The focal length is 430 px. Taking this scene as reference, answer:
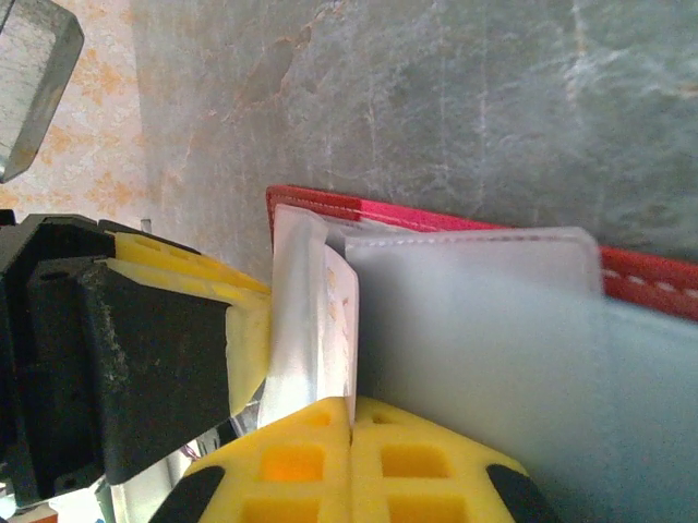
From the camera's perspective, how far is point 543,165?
2.54 inches

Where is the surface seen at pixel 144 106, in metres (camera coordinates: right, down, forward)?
(-0.205, -0.149, 0.415)

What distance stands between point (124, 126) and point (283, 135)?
18.91 inches

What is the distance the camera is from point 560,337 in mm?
62

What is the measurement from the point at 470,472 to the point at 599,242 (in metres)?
0.038

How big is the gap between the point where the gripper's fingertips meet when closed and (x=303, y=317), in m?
0.042

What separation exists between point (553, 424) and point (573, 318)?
1.7 centimetres

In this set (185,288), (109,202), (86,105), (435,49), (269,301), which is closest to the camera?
(435,49)

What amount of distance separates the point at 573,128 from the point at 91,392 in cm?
12.4

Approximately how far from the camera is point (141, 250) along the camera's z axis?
0.148 m

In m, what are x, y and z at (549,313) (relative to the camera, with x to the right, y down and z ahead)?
(0.029, 0.008, 0.063)

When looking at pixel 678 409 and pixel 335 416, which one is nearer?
pixel 678 409

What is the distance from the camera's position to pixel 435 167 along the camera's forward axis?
0.085 m

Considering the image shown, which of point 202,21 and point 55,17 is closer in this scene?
point 55,17

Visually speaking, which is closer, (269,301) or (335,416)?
(335,416)

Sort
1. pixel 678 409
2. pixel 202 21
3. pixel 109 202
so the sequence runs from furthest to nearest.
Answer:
pixel 109 202
pixel 202 21
pixel 678 409

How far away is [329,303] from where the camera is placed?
0.109m

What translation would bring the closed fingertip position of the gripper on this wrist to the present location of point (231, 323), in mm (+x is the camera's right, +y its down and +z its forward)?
(-36, -16, 30)

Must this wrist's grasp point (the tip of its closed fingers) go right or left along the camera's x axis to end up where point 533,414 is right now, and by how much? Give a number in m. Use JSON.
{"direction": "right", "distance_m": 0.028}

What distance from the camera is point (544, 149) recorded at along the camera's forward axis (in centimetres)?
6.4

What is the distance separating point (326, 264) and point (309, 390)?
0.043m

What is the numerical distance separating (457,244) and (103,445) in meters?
0.106

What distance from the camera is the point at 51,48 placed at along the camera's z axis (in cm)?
9.1

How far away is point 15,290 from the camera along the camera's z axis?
0.329 ft

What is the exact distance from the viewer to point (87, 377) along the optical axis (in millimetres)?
109

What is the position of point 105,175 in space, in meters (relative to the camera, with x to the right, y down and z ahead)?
(-0.315, -0.104, 0.538)

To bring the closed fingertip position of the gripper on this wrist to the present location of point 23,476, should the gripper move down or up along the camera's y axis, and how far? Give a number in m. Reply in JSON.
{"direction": "down", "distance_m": 0.019}
